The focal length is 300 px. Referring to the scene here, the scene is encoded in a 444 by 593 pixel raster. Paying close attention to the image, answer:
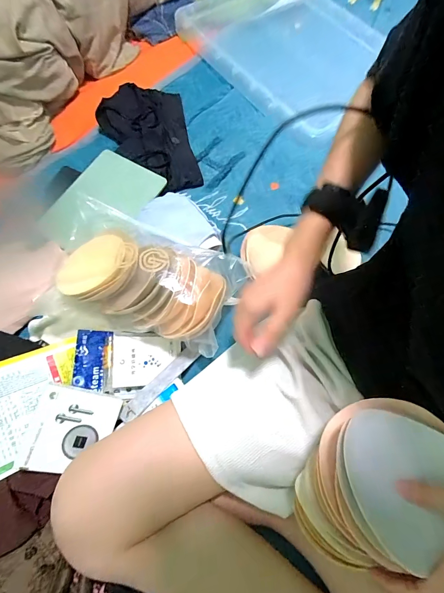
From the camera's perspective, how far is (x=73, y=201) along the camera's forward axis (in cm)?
62.6

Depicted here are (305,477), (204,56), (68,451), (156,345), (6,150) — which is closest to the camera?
(305,477)

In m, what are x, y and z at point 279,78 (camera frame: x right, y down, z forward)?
(0.145, -0.549, 0.769)

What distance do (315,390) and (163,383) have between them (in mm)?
221

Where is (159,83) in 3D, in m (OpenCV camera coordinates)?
(-0.170, -0.574, 0.820)

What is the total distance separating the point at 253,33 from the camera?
85.2 cm

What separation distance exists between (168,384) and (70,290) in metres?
0.198

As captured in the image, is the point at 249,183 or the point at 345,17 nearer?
the point at 249,183

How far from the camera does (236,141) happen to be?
28.29 inches

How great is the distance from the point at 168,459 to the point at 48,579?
7.37 inches

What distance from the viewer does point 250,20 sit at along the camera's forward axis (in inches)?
34.15

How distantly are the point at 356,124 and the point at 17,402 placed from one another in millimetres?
533

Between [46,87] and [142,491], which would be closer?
[142,491]

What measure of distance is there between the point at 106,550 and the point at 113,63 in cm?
102.4

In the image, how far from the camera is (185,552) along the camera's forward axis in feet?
1.081

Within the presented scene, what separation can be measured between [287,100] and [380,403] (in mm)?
717

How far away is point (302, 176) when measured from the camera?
652 millimetres

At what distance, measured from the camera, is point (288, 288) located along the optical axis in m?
0.345

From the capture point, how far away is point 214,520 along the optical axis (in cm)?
35.7

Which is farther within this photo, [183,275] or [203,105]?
[203,105]

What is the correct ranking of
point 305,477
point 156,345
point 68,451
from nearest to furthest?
point 305,477
point 68,451
point 156,345

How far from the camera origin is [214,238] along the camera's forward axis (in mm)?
561

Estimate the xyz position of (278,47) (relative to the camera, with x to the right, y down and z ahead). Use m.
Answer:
(0.152, -0.669, 0.819)
